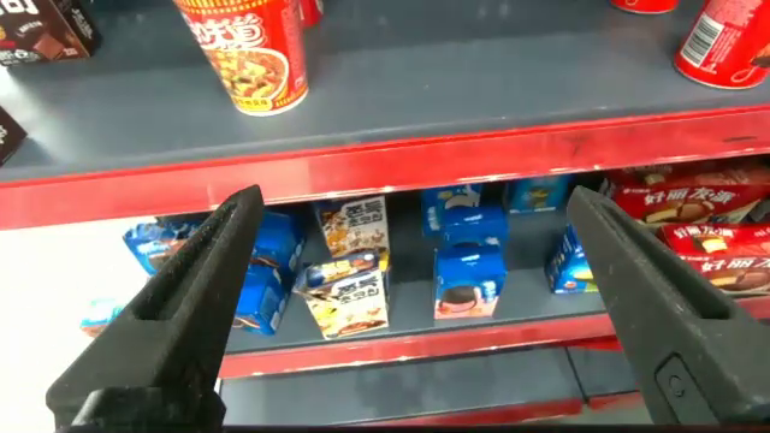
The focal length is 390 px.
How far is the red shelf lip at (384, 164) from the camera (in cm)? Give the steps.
Actual size ≈ 3.6 cm
Endpoints: (382, 142), (386, 186)
Apparent size = √((386 − 382)² + (186 − 142)²) = 44 px
Distance = focal length × actual size ÷ apparent size = 390 × 3.6 ÷ 44 = 31.9 cm
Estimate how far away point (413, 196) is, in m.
0.819
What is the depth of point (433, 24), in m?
0.408
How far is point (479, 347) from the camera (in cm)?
68.3
